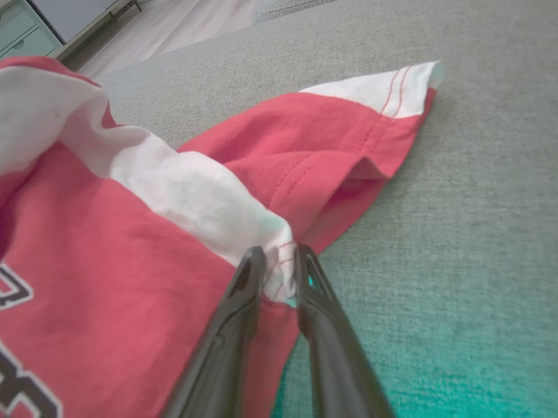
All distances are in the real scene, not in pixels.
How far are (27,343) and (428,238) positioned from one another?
12.0 cm

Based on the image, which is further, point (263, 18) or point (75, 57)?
point (75, 57)

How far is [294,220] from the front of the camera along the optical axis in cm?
10.1

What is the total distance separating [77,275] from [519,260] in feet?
0.439

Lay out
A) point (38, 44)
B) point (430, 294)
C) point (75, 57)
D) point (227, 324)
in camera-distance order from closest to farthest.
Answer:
point (227, 324) → point (430, 294) → point (38, 44) → point (75, 57)

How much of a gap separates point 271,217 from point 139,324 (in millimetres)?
51

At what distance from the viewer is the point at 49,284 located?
76mm

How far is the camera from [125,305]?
7.7cm

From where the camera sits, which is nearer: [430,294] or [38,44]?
[430,294]

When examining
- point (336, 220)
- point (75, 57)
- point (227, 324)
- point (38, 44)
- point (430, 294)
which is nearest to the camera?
point (227, 324)

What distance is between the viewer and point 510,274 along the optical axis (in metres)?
0.084

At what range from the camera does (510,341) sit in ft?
0.246

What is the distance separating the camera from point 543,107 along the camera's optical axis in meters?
0.114

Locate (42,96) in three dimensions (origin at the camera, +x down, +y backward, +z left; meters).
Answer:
(-0.040, -0.100, 0.084)

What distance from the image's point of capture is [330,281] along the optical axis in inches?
3.92

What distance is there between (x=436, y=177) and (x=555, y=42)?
0.102 metres

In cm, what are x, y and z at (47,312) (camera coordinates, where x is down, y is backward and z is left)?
(2.7, -7.1, 6.1)

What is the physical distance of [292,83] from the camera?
0.180m

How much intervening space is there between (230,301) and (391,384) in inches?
2.06

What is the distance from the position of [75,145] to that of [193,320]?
0.288 feet

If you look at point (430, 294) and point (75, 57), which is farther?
point (75, 57)

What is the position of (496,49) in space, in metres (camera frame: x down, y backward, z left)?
(-0.079, -0.144, -0.107)

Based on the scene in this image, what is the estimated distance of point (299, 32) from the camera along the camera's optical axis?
233 mm
